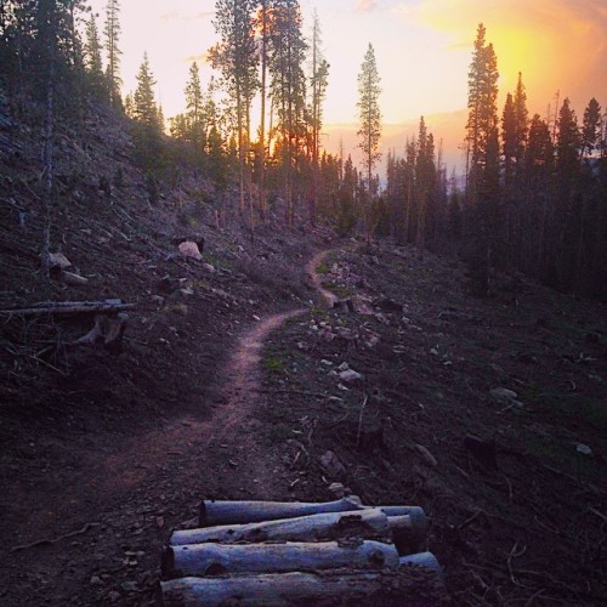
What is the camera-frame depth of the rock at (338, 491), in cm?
625.0
